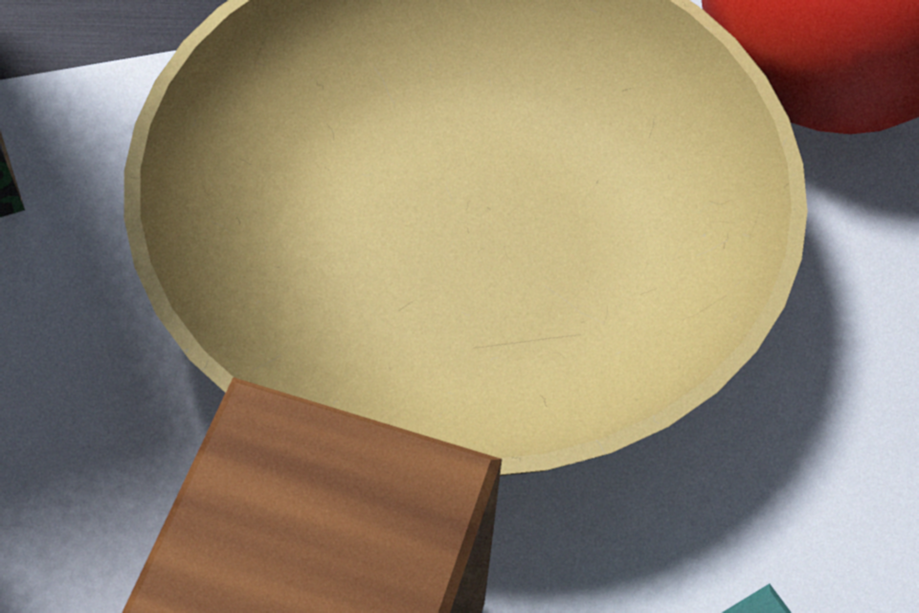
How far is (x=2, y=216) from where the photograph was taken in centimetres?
29.4

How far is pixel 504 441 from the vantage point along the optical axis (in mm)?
255

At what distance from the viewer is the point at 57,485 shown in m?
0.26

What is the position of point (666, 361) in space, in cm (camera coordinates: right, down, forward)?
(3.9, 1.0, 26.5)

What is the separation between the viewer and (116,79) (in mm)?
316

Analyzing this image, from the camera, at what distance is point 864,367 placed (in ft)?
0.92

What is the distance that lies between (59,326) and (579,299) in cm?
10.5

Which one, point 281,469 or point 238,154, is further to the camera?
point 238,154

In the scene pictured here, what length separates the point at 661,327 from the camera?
27.4 centimetres

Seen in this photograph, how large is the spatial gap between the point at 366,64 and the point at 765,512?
0.13 m

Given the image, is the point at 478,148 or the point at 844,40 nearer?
the point at 844,40

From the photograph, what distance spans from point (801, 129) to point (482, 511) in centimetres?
15.5

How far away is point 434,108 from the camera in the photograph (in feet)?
1.01

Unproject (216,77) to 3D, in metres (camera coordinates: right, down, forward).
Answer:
(-0.050, -0.047, 0.288)

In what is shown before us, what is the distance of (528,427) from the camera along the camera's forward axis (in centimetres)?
26.0

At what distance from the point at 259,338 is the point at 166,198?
0.03m

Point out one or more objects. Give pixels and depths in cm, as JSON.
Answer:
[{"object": "bowl", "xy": [469, 213], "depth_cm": 29.4}]

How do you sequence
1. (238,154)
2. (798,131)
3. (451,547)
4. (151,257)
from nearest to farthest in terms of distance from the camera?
1. (451,547)
2. (151,257)
3. (238,154)
4. (798,131)
